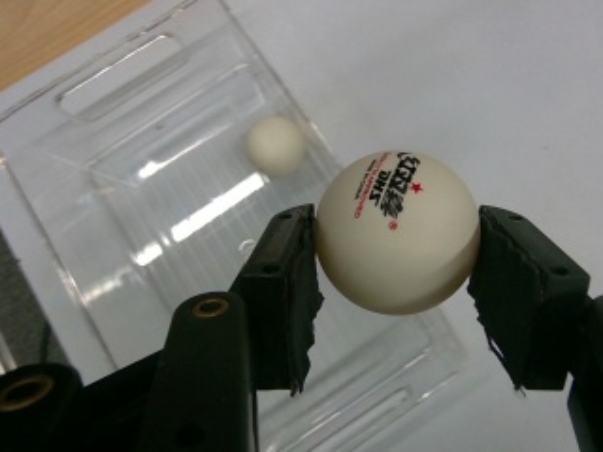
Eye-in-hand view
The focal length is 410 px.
Would you mind estimating how wide the white ball at (x=276, y=140) is? Tell me briefly.
Answer: roughly 3.5 centimeters
